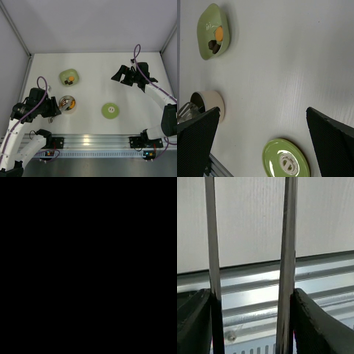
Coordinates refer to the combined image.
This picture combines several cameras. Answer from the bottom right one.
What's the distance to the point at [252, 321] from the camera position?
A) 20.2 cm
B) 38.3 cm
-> B)
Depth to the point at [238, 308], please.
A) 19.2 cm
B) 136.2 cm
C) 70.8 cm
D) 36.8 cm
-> D)
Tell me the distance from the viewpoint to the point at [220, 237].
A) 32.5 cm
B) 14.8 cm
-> A)
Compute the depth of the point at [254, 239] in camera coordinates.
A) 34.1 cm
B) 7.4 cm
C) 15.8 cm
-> A)
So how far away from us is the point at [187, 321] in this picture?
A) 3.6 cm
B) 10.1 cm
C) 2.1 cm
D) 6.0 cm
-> B)
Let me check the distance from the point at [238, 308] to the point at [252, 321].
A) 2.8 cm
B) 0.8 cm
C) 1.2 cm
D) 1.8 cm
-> A)
